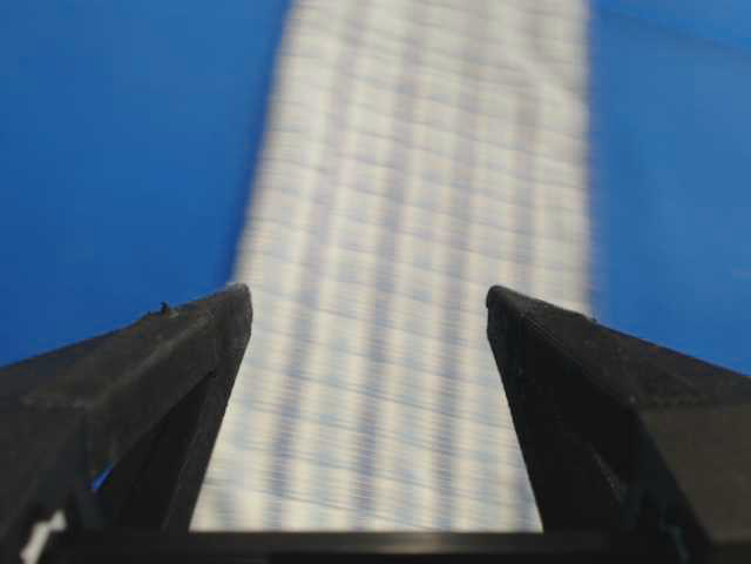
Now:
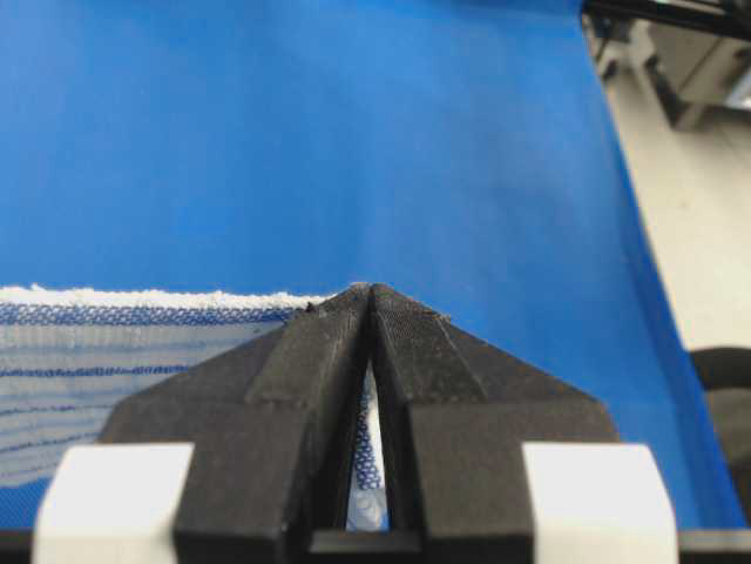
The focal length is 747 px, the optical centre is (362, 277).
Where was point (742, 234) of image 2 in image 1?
out of view
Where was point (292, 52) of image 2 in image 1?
out of view
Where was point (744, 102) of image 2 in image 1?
out of view
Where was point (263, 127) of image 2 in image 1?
out of view
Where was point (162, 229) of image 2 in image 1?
out of view
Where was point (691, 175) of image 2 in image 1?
out of view
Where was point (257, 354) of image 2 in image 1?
on the gripper
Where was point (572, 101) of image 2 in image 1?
out of view
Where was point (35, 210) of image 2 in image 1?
out of view
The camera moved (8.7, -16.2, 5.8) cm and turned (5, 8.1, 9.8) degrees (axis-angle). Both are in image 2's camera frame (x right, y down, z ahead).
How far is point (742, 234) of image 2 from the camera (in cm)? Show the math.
In image 1: out of view, so can't triangulate
Depth ~ 135.5 cm
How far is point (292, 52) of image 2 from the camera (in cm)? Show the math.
In image 1: out of view, so can't triangulate
Depth ~ 44.3 cm
